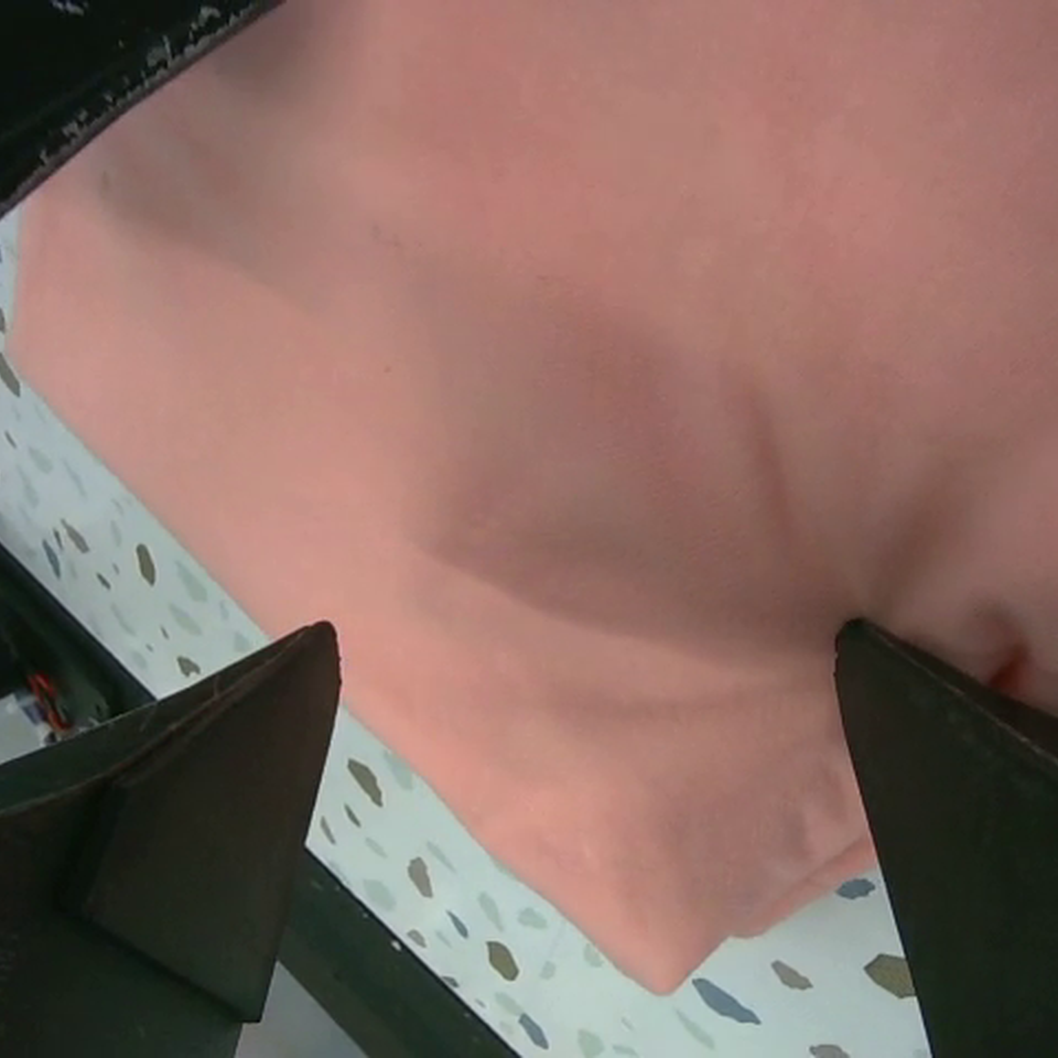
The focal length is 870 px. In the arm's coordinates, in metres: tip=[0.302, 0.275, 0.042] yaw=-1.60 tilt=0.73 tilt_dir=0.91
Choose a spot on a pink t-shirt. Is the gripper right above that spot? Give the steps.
Pink t-shirt: at (644, 397)
Spot straight below the gripper: (648, 599)
Error right in the image ≈ -0.002 m
Error up in the image ≈ 0.039 m
Image right, in the arm's axes = (cos(yaw), sin(yaw)) = (cos(-1.60), sin(-1.60)) = (-0.029, -1.000)
Image up, in the arm's axes = (-sin(yaw), cos(yaw)) = (1.000, -0.029)
Move = error right × image right + error up × image up = -0.002 × (-0.029, -1.000) + 0.039 × (1.000, -0.029) = (0.039, 0.001) m
Target = tip + move = (0.302, 0.275) + (0.039, 0.001) = (0.341, 0.276) m
Distance to move = √(0.039² + 0.001²) = 0.039 m
Lined up (within 0.02 m)? 0.039 ≥ 0.02, so no
